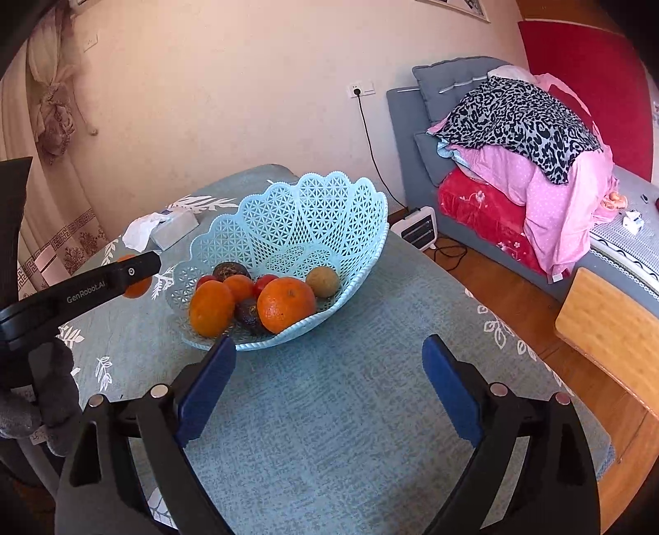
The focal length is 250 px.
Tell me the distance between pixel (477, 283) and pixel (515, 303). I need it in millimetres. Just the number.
224
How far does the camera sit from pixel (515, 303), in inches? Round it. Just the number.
36
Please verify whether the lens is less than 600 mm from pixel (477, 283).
no
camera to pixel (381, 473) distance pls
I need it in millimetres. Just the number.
93
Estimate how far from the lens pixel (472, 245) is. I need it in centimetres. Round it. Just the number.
123
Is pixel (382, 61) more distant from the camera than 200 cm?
no
